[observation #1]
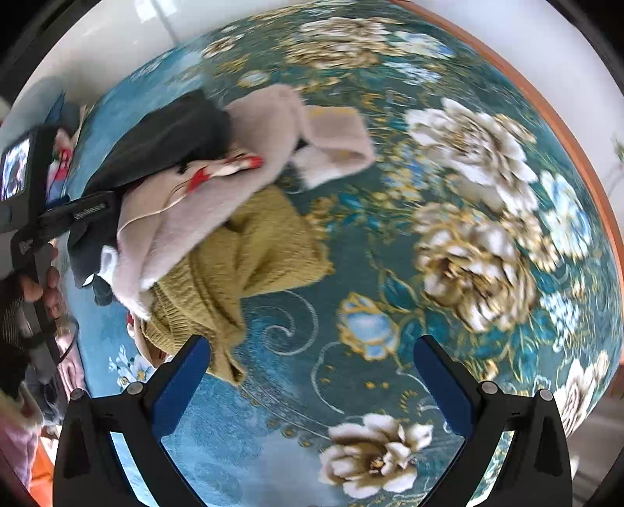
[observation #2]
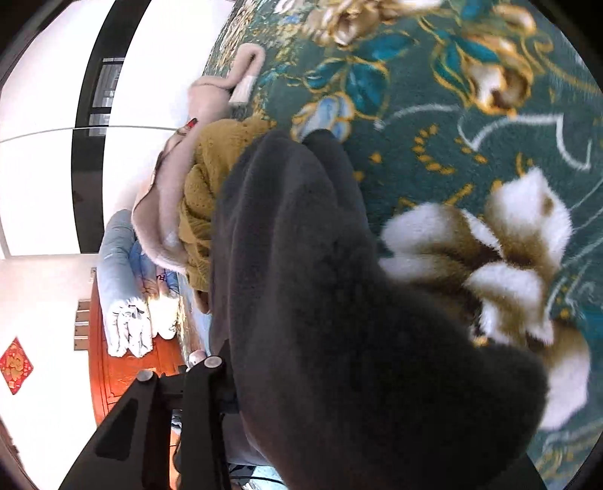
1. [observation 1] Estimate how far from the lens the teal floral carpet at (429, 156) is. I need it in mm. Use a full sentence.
The range from the camera to the teal floral carpet at (429, 156) is 273 millimetres.
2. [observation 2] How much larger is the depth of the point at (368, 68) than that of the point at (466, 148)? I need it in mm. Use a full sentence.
Relative to the camera, the point at (368, 68) is deeper than the point at (466, 148) by 31 millimetres.
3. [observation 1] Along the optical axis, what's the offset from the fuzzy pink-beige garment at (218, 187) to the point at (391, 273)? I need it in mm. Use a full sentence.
Relative to the fuzzy pink-beige garment at (218, 187), the point at (391, 273) is further back by 50 millimetres.
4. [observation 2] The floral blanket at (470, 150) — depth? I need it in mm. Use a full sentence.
Along the camera's viewing axis, the floral blanket at (470, 150) is 65 millimetres out.
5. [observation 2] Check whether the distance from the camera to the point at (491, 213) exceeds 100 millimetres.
No
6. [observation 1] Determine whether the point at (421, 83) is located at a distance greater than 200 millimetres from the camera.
Yes
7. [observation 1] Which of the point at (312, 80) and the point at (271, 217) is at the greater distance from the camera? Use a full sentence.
Of the point at (312, 80) and the point at (271, 217), the one sitting further away is the point at (312, 80).
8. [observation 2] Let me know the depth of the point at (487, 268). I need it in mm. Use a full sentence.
The camera sees the point at (487, 268) at a depth of 66 millimetres.
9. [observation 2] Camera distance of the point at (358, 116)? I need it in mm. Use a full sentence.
The distance from the camera to the point at (358, 116) is 109 millimetres.
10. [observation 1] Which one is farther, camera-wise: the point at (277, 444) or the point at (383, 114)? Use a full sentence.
Between the point at (277, 444) and the point at (383, 114), the one lying at greater depth is the point at (383, 114).
